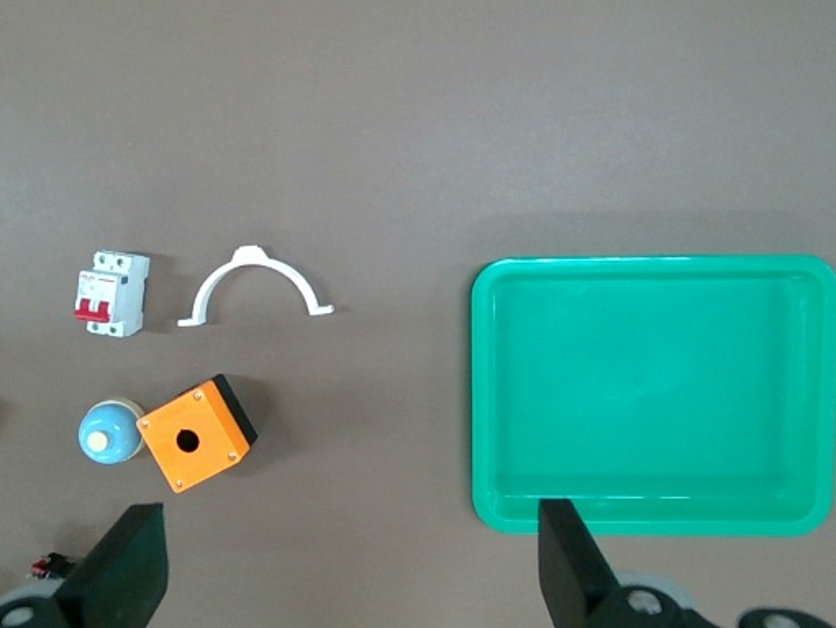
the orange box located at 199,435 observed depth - 577 mm.
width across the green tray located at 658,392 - 332 mm.
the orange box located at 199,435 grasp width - 86 mm.
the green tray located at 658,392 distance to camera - 614 mm.
